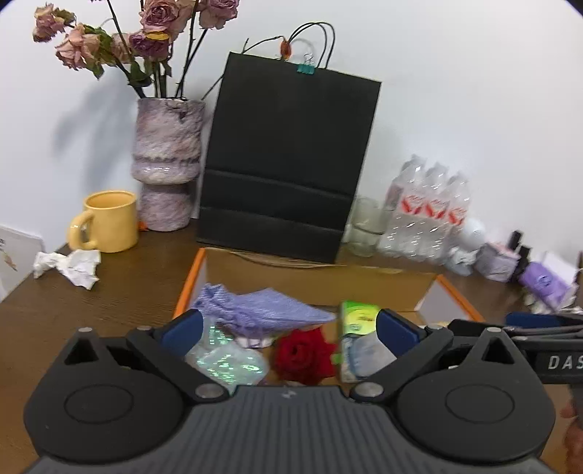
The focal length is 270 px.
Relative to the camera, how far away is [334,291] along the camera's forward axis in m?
0.347

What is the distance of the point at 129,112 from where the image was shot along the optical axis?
1.522 ft

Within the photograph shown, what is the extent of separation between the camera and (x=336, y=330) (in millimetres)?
326

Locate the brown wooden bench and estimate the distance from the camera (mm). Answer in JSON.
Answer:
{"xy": [109, 303], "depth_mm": 278}

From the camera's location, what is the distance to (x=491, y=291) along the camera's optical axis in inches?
20.43

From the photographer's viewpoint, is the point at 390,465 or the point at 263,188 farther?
the point at 263,188

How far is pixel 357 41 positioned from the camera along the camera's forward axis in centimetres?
41.9

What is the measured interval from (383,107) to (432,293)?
0.372 metres

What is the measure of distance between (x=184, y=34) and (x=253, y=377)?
594 millimetres

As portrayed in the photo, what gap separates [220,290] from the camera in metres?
0.205

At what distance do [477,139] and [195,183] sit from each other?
0.641 m

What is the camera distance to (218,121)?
0.388m

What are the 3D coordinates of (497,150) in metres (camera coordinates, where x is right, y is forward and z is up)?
(0.522, 0.510, 0.238)

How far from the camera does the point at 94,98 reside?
0.439 m

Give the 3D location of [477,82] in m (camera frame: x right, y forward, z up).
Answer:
(0.436, 0.440, 0.380)

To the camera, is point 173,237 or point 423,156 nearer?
point 173,237

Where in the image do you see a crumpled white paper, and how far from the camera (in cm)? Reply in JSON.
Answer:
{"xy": [71, 266], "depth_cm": 28.8}

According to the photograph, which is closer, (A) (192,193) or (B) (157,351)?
(B) (157,351)

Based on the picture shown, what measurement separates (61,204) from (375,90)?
784 millimetres
